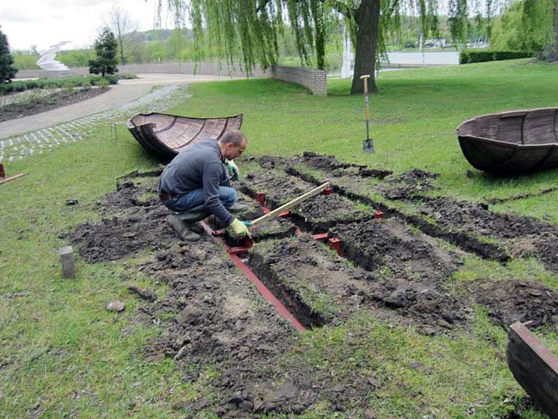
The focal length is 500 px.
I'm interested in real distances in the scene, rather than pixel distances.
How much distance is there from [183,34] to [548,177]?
11.4 m

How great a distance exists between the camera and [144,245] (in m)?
5.12

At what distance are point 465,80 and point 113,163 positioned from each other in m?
14.8

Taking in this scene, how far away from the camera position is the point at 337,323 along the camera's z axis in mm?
3472

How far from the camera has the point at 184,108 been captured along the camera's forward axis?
51.8 feet

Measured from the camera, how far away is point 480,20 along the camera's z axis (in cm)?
1397

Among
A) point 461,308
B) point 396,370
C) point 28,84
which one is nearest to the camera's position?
point 396,370

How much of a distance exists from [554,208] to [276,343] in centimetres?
369

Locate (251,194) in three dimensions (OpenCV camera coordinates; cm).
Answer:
(-39, -20, 701)

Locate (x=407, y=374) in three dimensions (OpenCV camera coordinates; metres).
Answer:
(0.74, 0.95, 2.88)

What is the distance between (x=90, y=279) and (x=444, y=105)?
1118 cm

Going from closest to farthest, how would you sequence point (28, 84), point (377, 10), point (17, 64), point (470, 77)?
point (377, 10) → point (470, 77) → point (28, 84) → point (17, 64)

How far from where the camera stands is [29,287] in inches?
170

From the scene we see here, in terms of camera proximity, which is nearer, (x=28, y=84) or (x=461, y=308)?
(x=461, y=308)

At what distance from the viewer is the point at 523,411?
2.60 metres

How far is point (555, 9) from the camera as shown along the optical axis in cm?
1328

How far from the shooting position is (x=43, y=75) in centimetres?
4052

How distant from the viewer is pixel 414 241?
15.3 feet

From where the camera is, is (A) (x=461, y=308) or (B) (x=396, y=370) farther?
(A) (x=461, y=308)

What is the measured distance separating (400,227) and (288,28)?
13.0 metres

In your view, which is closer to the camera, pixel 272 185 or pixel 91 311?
pixel 91 311

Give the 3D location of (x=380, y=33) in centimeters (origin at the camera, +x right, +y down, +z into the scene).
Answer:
(319, -555, 1573)

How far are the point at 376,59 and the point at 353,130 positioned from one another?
687cm
